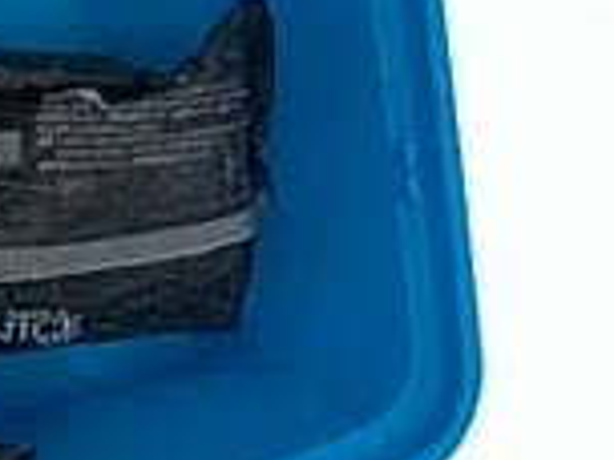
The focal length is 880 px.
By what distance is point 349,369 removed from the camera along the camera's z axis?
22.5 cm

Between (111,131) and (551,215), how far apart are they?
0.190 metres

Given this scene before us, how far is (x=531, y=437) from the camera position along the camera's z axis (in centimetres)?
32.9

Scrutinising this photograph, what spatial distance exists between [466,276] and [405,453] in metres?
0.043

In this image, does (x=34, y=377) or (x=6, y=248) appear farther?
(x=34, y=377)

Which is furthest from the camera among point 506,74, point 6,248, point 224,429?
point 506,74

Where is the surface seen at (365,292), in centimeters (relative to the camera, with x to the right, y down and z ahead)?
(1.5, 1.5, 21.8)

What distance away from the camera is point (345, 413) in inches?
8.40

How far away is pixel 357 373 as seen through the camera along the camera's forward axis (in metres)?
0.223

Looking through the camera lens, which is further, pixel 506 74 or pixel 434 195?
pixel 506 74

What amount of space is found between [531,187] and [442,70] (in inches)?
5.25

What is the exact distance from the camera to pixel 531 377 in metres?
0.327

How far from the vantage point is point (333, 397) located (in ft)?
0.729

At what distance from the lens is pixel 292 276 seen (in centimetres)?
23.6

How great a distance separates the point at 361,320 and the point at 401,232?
0.028 m

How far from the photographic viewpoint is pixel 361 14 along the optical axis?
0.203 m

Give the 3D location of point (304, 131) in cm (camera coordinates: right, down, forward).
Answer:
(0.0, -2.5, 22.4)

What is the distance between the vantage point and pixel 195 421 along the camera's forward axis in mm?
219

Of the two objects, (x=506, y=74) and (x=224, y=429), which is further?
(x=506, y=74)

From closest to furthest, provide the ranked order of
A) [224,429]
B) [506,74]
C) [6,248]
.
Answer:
[6,248]
[224,429]
[506,74]

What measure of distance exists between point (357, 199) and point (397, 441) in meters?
0.058

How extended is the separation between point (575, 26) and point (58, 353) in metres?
0.221

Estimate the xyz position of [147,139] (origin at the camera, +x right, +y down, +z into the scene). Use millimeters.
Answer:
(-36, -21, 199)
